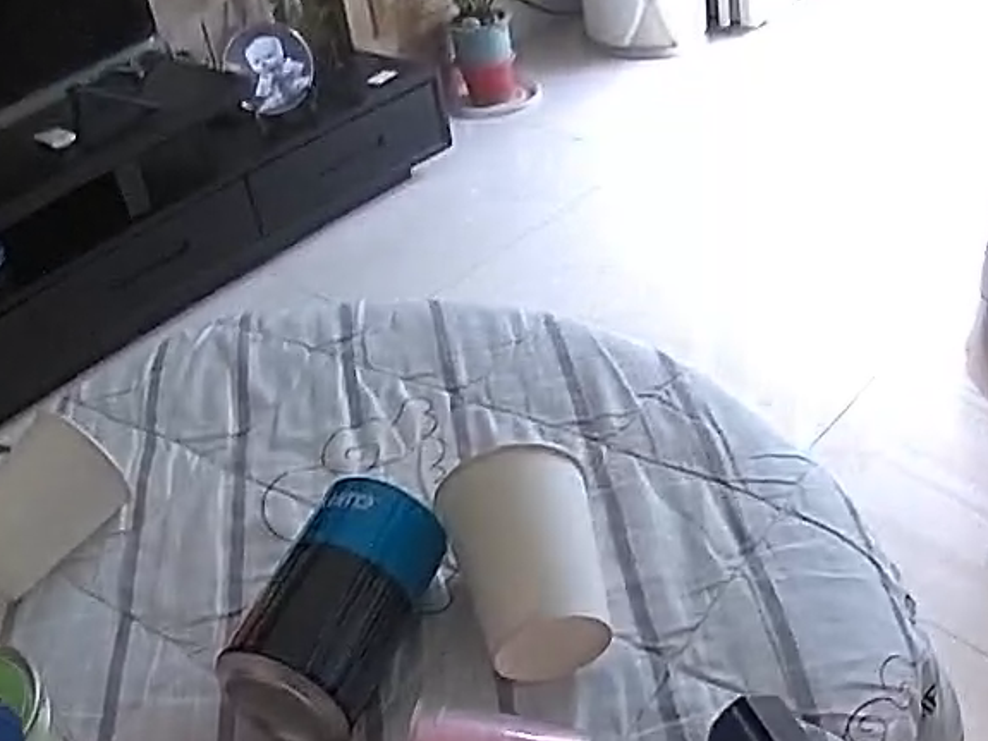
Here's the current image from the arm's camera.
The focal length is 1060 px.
> Would moving the dark blue can @ (332, 609) left or right bring it to the horizontal centre of the image?
[A] right
[B] left
A
> Does the dark blue can @ (332, 609) come in wider than 4 cm?
[A] No
[B] Yes
B
